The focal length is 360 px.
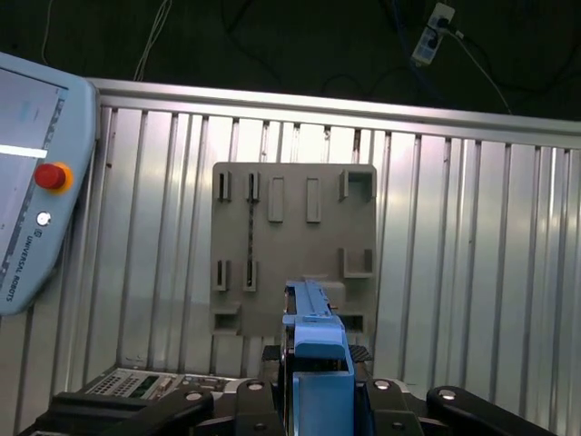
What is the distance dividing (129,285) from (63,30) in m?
1.362

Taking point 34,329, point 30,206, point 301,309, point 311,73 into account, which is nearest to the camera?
point 301,309

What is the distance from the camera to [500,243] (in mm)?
466

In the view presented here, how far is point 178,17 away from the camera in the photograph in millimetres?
1339

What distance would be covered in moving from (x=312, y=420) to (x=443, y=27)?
1.523 m

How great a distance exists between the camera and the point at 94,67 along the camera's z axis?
1334 mm

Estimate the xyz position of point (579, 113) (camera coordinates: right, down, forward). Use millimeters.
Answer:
(1086, -409, 1329)

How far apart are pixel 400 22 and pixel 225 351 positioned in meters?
1.355

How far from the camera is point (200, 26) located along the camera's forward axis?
1.335 m

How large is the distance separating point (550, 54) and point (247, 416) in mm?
1734

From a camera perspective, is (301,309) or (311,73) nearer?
(301,309)

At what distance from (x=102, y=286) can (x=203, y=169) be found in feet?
0.652

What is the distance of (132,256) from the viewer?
46.0cm

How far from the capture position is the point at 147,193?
0.463 metres

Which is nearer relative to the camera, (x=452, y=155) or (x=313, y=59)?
(x=452, y=155)

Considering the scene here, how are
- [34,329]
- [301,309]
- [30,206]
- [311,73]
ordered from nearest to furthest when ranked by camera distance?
[301,309] < [30,206] < [34,329] < [311,73]

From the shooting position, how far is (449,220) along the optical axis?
467 millimetres

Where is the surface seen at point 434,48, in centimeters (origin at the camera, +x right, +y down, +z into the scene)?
(53.3, -64.1, 130.8)

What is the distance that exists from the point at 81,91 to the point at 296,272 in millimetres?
339

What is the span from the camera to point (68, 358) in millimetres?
453

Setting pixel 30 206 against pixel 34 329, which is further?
pixel 34 329

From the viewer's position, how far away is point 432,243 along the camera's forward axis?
1.525 feet

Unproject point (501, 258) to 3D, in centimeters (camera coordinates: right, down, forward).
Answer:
(27.7, 4.6, 46.5)
